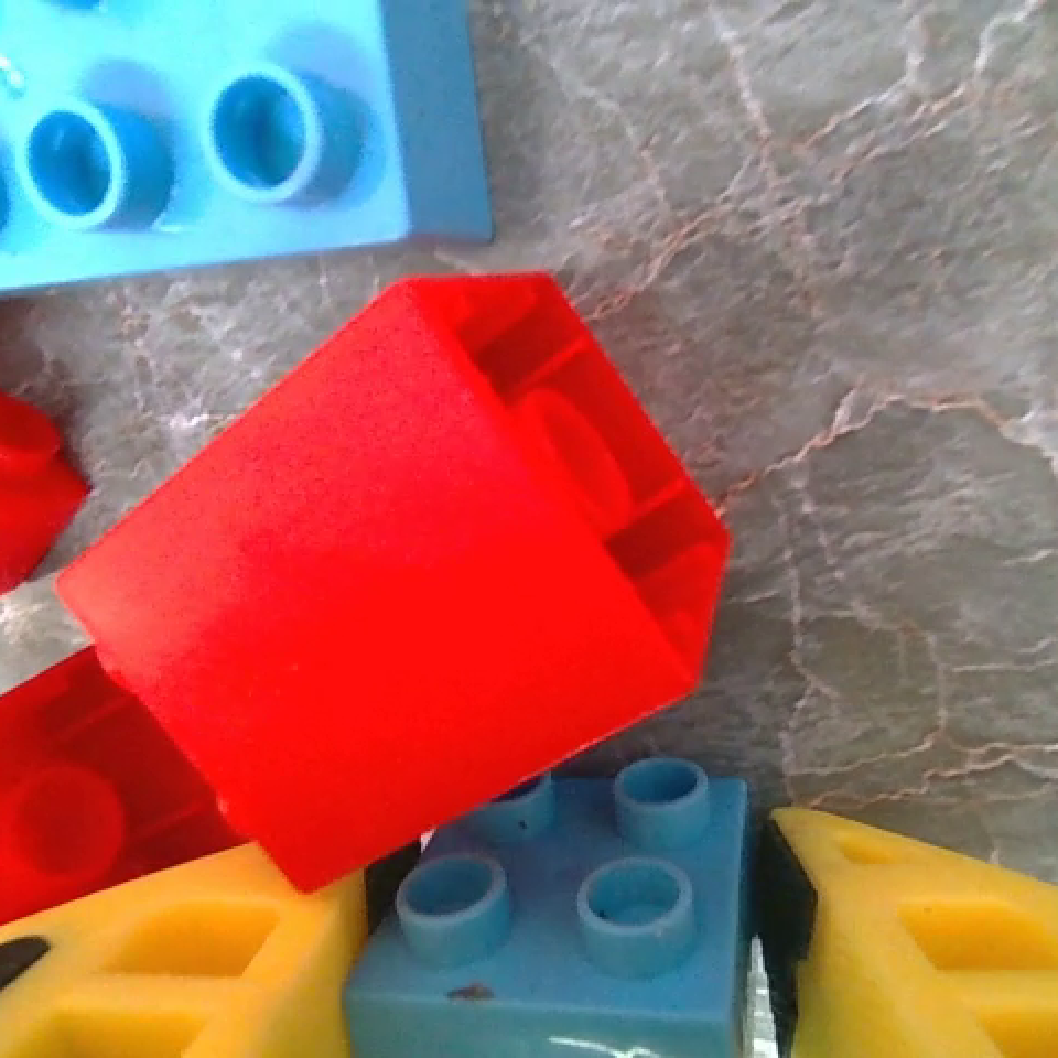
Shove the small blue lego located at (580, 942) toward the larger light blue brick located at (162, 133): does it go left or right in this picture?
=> Left
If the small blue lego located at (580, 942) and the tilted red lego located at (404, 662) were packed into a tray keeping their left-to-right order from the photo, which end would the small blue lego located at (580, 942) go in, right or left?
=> Right
